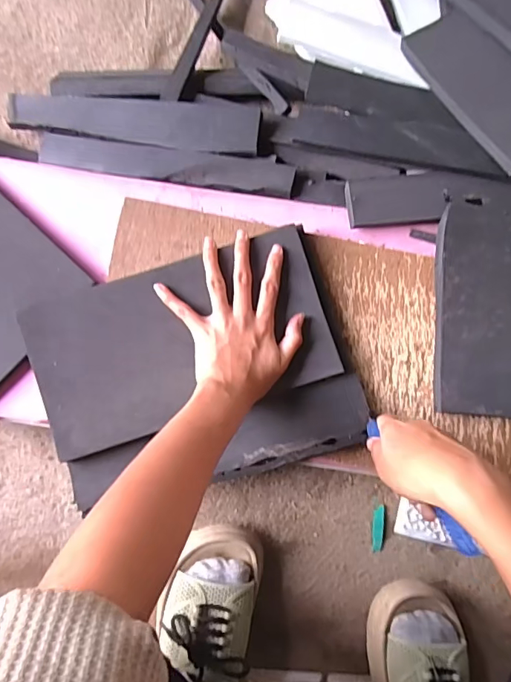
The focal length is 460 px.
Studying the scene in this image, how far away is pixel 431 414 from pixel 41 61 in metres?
0.601

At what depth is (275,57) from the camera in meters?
0.518

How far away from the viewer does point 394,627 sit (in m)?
0.475

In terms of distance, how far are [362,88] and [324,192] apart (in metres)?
0.109

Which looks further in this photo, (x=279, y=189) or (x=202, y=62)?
(x=202, y=62)

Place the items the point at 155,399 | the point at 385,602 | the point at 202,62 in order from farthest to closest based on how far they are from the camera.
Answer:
1. the point at 202,62
2. the point at 385,602
3. the point at 155,399

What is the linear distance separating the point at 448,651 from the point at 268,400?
0.317 meters

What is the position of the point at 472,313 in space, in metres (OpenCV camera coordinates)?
(0.213, -0.026, 0.463)

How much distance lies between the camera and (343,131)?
48.9 centimetres

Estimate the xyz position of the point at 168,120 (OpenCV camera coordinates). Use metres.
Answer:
(-0.094, -0.236, 0.504)

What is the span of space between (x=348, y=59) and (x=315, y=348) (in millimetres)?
311

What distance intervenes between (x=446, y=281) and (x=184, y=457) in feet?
1.055

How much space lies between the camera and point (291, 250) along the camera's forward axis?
0.456 m

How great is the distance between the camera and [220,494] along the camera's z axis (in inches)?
20.68

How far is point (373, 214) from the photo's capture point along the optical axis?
1.659 feet

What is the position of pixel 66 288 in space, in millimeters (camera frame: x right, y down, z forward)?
(-191, -53, 463)

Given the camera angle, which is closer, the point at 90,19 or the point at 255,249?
the point at 255,249

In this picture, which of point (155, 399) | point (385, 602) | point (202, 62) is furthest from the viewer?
point (202, 62)

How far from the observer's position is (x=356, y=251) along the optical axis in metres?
0.486

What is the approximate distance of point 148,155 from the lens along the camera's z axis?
1.664 ft

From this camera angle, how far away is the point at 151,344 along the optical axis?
1.457 feet

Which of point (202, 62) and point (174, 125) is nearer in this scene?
point (174, 125)

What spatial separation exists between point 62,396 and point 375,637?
0.413 meters
